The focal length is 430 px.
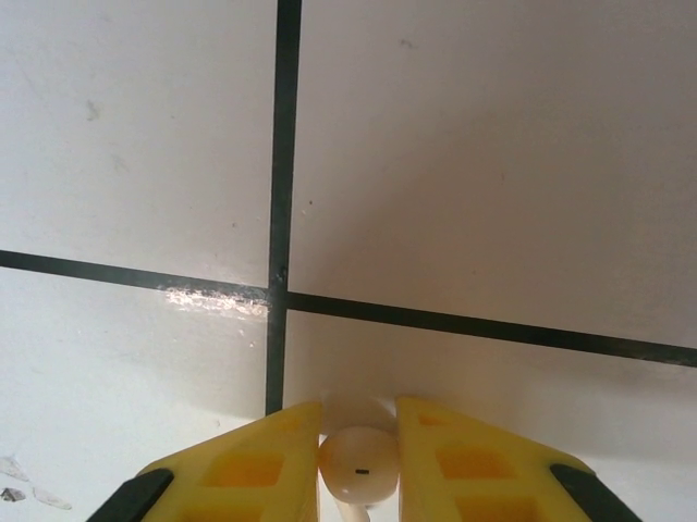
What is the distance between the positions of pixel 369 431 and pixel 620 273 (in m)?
0.06

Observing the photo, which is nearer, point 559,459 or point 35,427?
point 559,459

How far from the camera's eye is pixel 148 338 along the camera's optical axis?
9.5 cm

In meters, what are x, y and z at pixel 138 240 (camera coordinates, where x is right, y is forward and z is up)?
(-0.042, 0.086, 0.005)

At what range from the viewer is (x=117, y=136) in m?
0.08

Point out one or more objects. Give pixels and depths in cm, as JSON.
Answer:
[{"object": "table", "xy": [490, 162], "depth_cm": 7.2}]

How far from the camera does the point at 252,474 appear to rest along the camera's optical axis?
7.2 centimetres

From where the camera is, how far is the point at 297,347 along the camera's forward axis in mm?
91

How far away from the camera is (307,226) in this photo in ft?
0.26

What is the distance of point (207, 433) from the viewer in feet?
0.34

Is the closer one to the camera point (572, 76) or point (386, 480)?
point (572, 76)

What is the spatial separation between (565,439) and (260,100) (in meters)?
0.09

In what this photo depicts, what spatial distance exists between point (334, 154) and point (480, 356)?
0.159 feet

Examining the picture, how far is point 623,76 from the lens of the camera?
0.214 ft

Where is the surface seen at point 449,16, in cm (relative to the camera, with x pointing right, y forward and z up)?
(1.5, 6.5, 3.8)

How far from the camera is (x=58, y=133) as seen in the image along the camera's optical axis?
0.08 meters

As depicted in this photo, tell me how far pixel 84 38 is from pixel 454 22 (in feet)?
0.20
